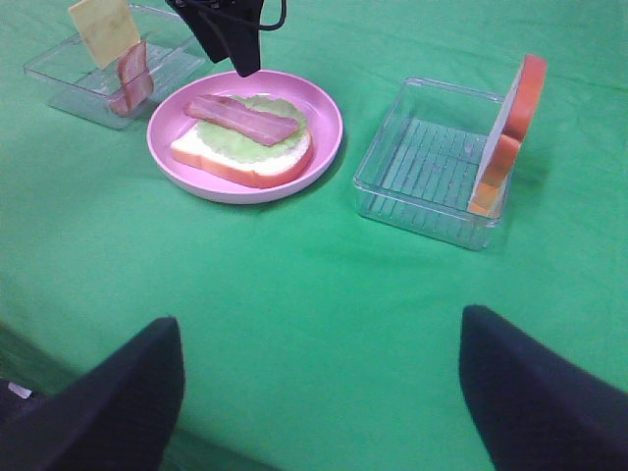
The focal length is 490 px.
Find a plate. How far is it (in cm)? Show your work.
Location: (169, 123)
Opposite edges: (148, 143), (341, 131)
Size in the image = sqrt((341 - 148)^2 + (143 - 131)^2) = 193 px
Actual size ≈ 20.1 cm
Depth = focal length * actual size / size in the image = 490 * 20.1 / 193 = 51.0 cm
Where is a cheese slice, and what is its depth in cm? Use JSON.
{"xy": [105, 25], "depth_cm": 56.3}
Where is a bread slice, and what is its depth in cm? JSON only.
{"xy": [217, 149], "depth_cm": 49.8}
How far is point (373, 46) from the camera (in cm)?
68.6
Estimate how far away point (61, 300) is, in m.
0.413
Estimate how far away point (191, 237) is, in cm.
45.8
